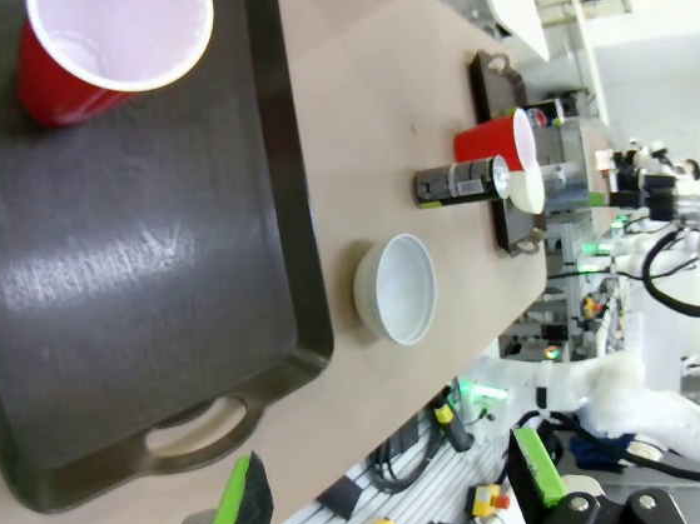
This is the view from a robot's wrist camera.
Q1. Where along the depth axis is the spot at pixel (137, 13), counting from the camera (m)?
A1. 0.212

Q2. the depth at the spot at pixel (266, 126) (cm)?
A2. 37.6

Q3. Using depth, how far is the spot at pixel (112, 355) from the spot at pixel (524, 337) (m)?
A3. 2.965

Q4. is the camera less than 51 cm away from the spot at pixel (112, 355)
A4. yes

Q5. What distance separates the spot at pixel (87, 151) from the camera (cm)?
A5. 25.6

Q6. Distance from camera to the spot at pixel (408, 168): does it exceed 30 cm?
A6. yes

